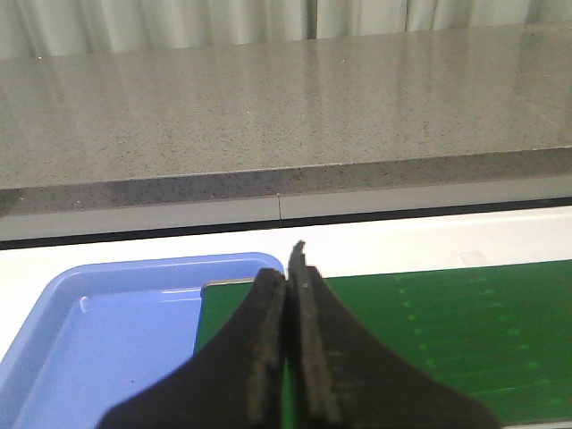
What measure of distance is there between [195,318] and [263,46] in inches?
30.31

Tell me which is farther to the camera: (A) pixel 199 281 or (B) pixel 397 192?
(B) pixel 397 192

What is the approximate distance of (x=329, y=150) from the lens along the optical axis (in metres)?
0.591

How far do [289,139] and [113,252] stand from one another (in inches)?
11.11

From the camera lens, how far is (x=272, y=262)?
507 millimetres

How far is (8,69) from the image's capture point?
3.355 ft

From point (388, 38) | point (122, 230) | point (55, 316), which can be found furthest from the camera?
point (388, 38)

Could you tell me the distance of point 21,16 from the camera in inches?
40.99

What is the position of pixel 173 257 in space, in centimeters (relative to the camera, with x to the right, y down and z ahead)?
(-13.3, 7.4, 51.7)

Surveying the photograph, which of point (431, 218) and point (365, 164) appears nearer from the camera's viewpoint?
point (365, 164)

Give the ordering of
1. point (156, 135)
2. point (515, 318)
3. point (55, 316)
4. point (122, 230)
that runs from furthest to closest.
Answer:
point (156, 135) > point (122, 230) > point (55, 316) > point (515, 318)

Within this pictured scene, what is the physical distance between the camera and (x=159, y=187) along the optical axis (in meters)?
0.561

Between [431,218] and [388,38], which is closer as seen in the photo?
[431,218]

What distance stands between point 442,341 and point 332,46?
0.817 metres

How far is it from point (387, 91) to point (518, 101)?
8.03 inches

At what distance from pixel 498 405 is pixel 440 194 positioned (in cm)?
32.8

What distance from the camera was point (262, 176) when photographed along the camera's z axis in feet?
1.844

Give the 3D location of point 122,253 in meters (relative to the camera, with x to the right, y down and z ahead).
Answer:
(-0.215, 0.077, 0.579)

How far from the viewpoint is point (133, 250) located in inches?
22.89

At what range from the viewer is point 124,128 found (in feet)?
2.263

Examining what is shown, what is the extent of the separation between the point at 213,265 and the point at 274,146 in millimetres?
194

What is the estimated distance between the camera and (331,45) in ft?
3.397

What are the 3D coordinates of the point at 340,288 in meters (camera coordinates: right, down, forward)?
(0.051, 0.088, 0.411)
